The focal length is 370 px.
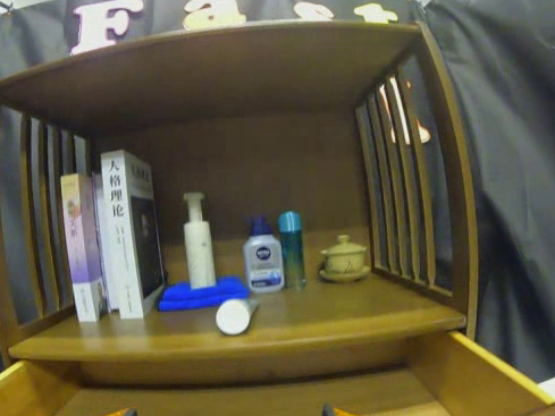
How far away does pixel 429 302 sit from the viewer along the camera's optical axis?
42.4 centimetres

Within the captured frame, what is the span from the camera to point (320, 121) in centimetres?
71.5

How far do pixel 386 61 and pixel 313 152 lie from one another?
277mm

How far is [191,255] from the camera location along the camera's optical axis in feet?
1.909

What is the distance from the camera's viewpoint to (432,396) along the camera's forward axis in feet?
1.158

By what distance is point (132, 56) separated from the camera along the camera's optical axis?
38.2 centimetres

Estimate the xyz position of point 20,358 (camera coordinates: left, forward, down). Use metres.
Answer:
(0.295, 0.319, 0.189)

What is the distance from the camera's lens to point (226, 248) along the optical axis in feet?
2.240

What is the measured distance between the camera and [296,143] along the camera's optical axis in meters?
0.709

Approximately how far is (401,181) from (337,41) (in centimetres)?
26.0

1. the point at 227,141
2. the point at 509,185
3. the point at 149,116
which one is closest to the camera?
the point at 149,116

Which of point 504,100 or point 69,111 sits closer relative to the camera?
point 69,111

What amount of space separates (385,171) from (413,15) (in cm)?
138.1

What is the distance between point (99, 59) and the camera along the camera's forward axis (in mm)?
369

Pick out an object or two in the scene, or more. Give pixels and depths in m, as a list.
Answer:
- lidded ceramic cup (344, 259): 0.594 m
- white pump bottle (199, 243): 0.582 m
- folded blue cloth (203, 295): 0.515 m

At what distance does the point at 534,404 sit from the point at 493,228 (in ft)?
3.136

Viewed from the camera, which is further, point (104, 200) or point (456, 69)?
point (456, 69)

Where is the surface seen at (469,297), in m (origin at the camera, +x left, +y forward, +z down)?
(-0.205, 0.344, 0.098)
